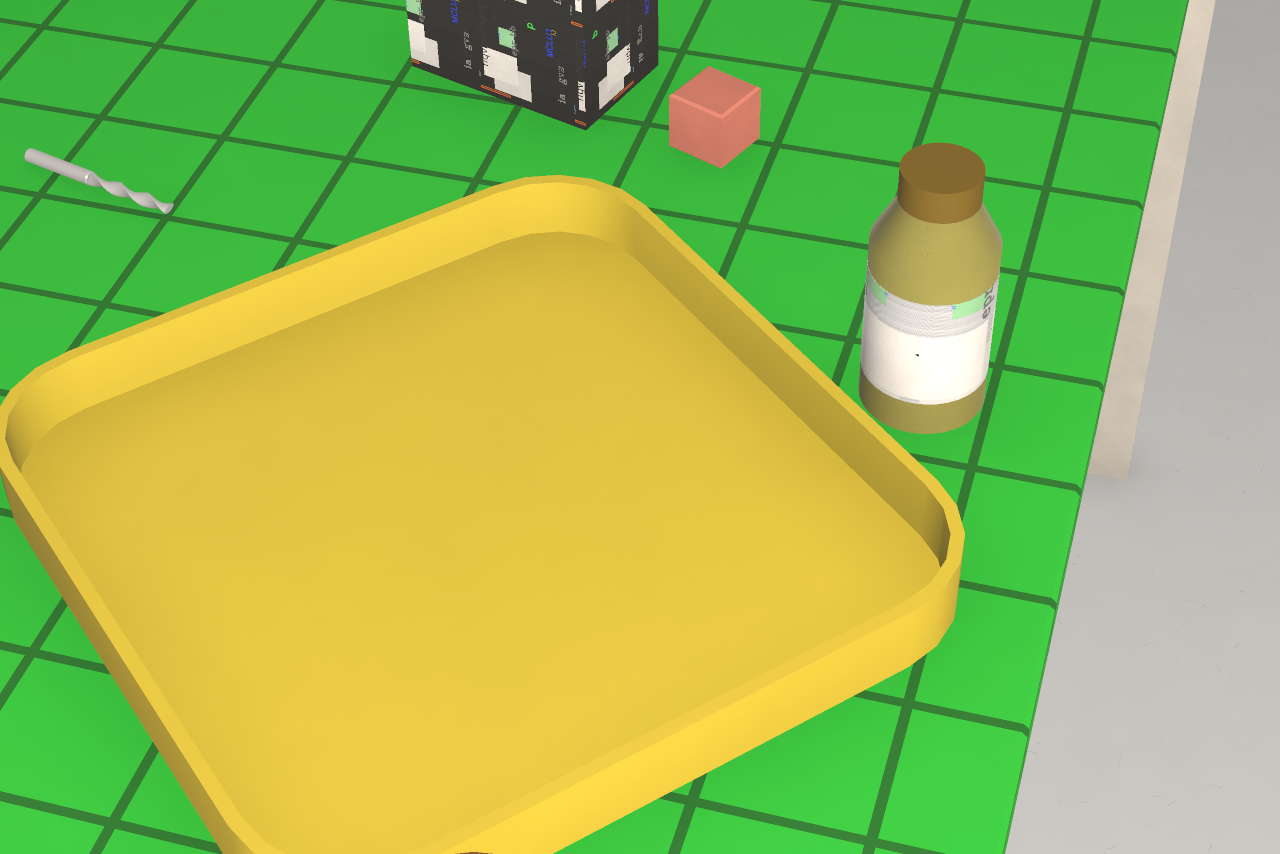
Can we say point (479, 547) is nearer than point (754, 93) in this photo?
Yes

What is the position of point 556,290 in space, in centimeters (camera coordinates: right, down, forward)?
(-3.3, -5.4, 91.7)

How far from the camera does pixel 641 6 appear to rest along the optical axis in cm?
100.2

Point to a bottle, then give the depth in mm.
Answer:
[930,294], 812 mm

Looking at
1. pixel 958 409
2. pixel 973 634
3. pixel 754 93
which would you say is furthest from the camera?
pixel 754 93

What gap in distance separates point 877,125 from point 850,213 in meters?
0.064

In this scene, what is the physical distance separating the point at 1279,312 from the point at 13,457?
1284mm

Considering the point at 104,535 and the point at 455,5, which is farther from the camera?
the point at 455,5

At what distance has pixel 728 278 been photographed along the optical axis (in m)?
0.926

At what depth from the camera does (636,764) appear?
717mm

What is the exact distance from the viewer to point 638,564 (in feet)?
2.647

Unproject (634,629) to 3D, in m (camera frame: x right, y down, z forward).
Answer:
(-0.002, 0.069, 0.785)

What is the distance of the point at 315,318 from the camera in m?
0.906

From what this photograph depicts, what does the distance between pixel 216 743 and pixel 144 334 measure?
18.6cm

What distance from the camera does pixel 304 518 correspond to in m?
0.825

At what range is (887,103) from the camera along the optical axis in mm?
1013

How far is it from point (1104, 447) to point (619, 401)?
92.0cm

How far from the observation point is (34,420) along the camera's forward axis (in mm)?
851
